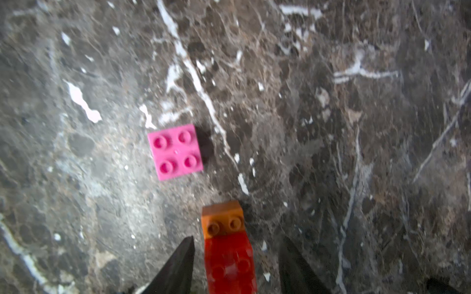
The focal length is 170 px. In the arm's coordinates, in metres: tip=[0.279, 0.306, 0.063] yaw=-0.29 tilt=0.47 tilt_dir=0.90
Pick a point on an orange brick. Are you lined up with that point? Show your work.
Orange brick: at (221, 215)
Spot straight below the gripper: (227, 223)
Offset right in the image ≈ -0.004 m
Offset up in the image ≈ 0.006 m
Image right, in the arm's axes = (cos(yaw), sin(yaw)) = (cos(-0.29), sin(-0.29)) = (0.958, -0.286)
Image up, in the arm's axes = (-sin(yaw), cos(yaw)) = (0.286, 0.958)
Move = offset right × image right + offset up × image up = -0.004 × (0.958, -0.286) + 0.006 × (0.286, 0.958) = (-0.002, 0.007) m
Target = tip + move = (0.279, 0.306) + (-0.002, 0.007) = (0.277, 0.313) m
Distance to move = √((-0.002)² + 0.007²) = 0.007 m
Lined up (within 0.02 m)? 0.007 < 0.02, so yes
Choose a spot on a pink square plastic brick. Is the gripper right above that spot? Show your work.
Pink square plastic brick: at (174, 143)
Spot straight below the gripper: (227, 223)
Offset right in the image ≈ -0.037 m
Offset up in the image ≈ 0.056 m
Image right, in the arm's axes = (cos(yaw), sin(yaw)) = (cos(-0.29), sin(-0.29)) = (0.958, -0.286)
Image up, in the arm's axes = (-sin(yaw), cos(yaw)) = (0.286, 0.958)
Move = offset right × image right + offset up × image up = -0.037 × (0.958, -0.286) + 0.056 × (0.286, 0.958) = (-0.019, 0.064) m
Target = tip + move = (0.279, 0.306) + (-0.019, 0.064) = (0.260, 0.370) m
Distance to move = √((-0.019)² + 0.064²) = 0.067 m
Lined up (within 0.02 m)? 0.067 ≥ 0.02, so no
